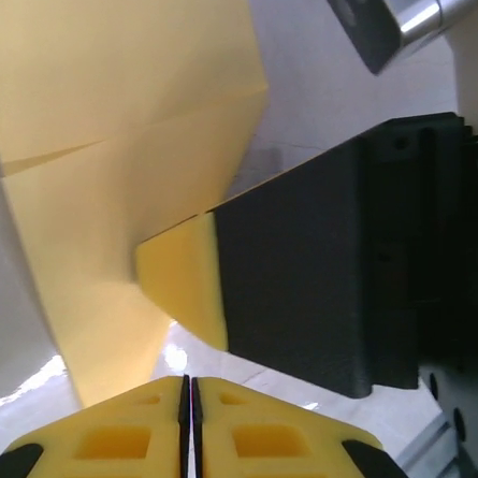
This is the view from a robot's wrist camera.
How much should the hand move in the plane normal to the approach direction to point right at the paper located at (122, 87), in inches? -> 0.8 inches left and 2.3 inches up
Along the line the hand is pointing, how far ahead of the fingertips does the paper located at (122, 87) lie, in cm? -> approximately 6.6 centimeters
